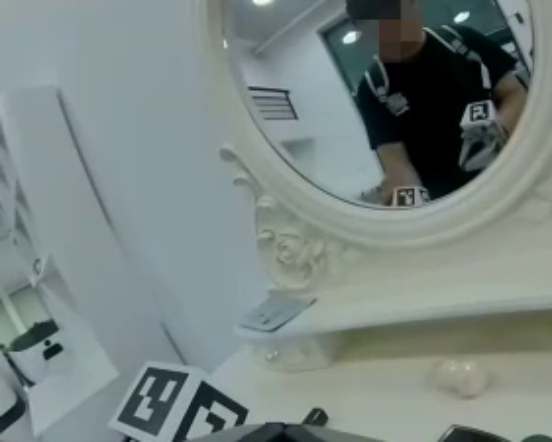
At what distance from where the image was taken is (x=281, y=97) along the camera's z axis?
51.1 cm

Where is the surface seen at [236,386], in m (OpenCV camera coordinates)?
(-0.078, 0.309, 0.503)

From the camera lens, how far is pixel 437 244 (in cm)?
38.4

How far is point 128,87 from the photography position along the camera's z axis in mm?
778

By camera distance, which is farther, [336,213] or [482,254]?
[336,213]

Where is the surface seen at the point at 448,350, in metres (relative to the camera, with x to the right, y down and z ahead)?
(0.240, 0.173, 0.344)

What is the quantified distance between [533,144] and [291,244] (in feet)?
1.292

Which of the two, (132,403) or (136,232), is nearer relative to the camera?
(132,403)

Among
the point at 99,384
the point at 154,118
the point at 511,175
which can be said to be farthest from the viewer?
the point at 99,384

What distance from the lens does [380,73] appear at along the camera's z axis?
0.411 meters

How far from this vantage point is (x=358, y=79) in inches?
17.01

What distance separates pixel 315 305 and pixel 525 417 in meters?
0.350

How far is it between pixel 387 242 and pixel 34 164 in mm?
1169

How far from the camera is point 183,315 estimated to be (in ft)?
3.116

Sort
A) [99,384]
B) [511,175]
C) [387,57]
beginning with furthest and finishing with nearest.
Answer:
1. [99,384]
2. [387,57]
3. [511,175]

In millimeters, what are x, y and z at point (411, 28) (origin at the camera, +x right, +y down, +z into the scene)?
(180, -273, 364)

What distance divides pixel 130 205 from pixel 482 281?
971mm

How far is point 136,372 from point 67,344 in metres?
1.425

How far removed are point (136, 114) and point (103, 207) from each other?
0.443 m

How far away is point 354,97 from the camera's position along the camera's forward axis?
443mm

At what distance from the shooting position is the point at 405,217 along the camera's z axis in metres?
0.399

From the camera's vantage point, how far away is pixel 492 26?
0.298 metres

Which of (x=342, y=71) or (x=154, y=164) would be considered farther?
(x=154, y=164)
